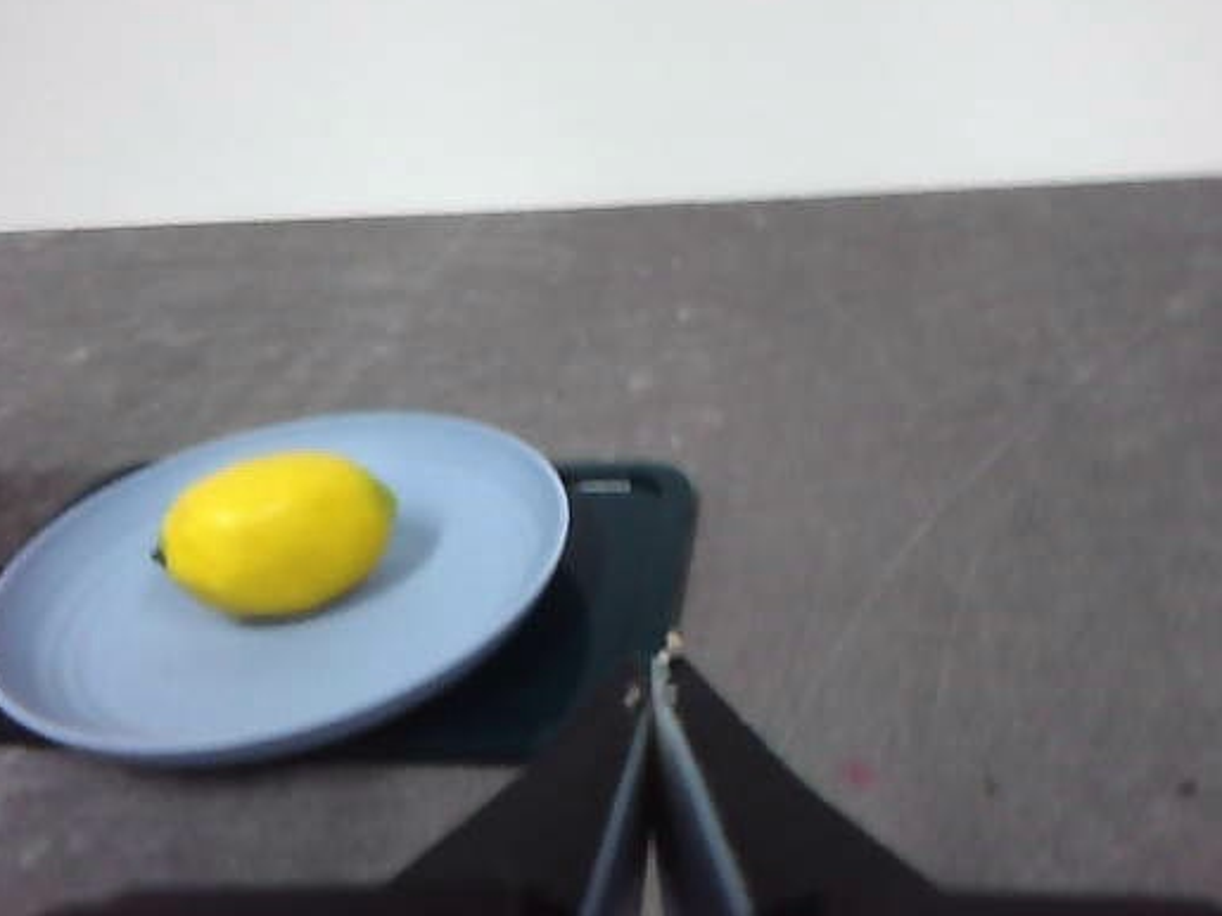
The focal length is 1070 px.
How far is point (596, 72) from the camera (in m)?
0.71
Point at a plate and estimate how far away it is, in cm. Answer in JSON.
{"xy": [98, 656], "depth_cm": 36.4}
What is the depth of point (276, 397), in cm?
54.5
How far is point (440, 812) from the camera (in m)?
0.31
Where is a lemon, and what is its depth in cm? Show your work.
Pixel: (271, 537)
Edge pixels: (265, 456), (287, 613)
Apparent size = √((287 − 265)² + (613 − 456)²) = 159 px
True size ≈ 5.5 cm
Distance = focal length × true size ÷ apparent size = 1070 × 5.5 ÷ 159 = 37.0 cm
